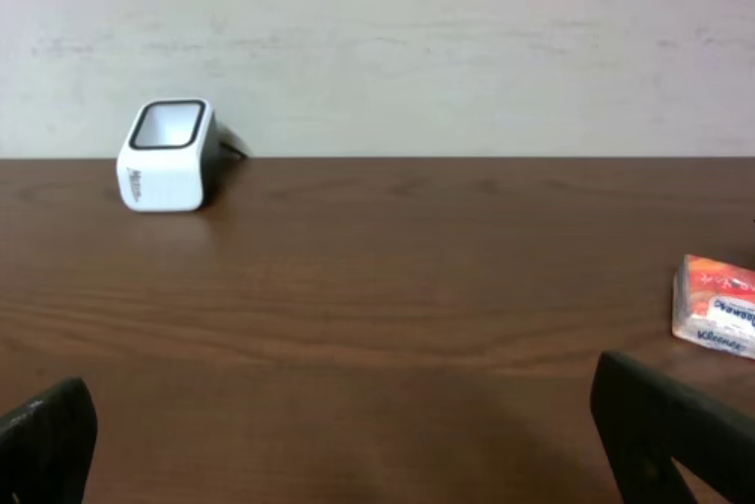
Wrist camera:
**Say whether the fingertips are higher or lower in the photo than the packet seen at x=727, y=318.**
The fingertips are lower in the photo.

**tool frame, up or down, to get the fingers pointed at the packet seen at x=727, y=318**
It's down.

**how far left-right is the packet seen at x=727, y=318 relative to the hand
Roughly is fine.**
Something like 25 centimetres to the right.

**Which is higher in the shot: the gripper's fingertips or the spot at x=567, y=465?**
The gripper's fingertips are higher in the shot.

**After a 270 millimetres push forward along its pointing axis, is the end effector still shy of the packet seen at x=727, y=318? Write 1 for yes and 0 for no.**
0

